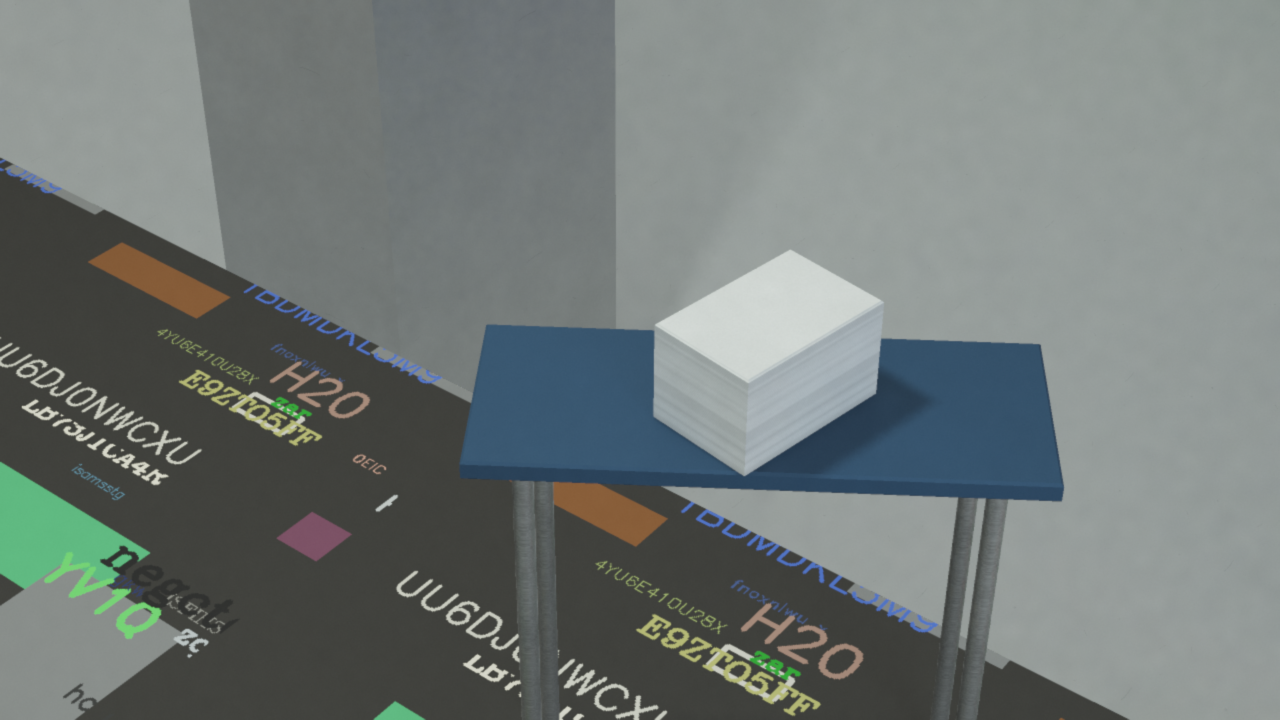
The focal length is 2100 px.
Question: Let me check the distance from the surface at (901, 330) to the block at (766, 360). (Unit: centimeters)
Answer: 158.0

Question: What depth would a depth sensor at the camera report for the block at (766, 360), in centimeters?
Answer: 68.7

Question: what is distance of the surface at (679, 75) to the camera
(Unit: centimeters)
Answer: 269.0

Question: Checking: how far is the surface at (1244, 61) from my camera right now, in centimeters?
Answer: 272.6

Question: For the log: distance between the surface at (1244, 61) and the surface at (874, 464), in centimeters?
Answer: 217.9

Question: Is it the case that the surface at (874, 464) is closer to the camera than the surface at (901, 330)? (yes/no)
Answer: yes

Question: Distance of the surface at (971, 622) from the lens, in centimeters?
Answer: 74.9

